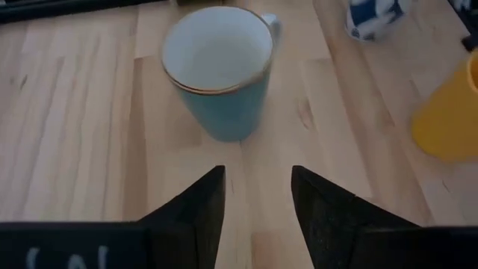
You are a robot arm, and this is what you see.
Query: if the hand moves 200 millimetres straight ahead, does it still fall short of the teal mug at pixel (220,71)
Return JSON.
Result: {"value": false}
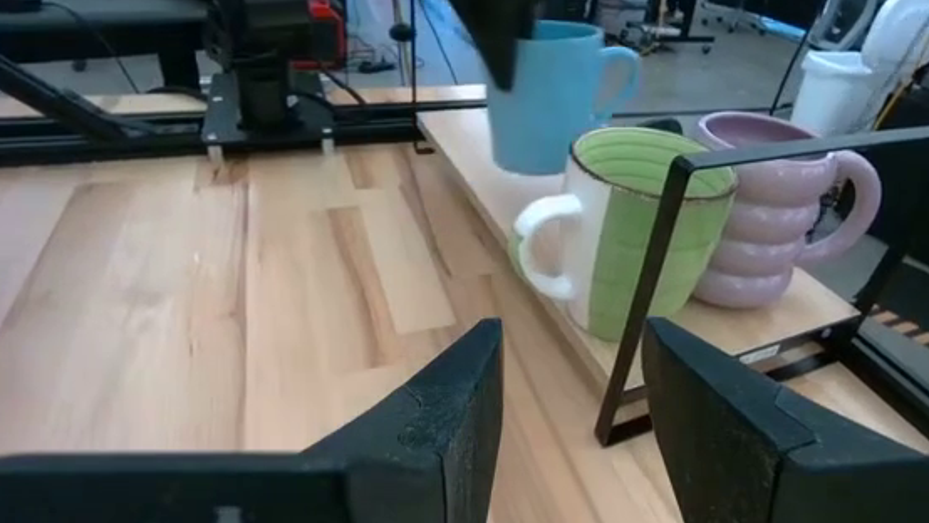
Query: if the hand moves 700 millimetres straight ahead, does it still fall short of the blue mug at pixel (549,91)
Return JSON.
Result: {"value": false}
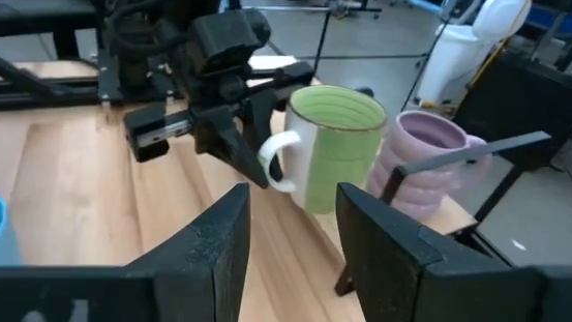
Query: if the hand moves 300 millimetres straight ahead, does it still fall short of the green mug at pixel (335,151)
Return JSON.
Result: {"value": false}
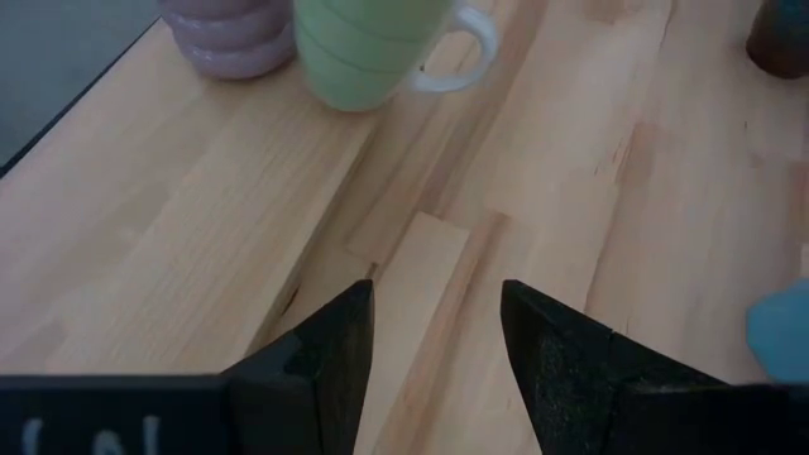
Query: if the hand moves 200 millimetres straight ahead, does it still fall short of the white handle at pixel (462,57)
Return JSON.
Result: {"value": true}
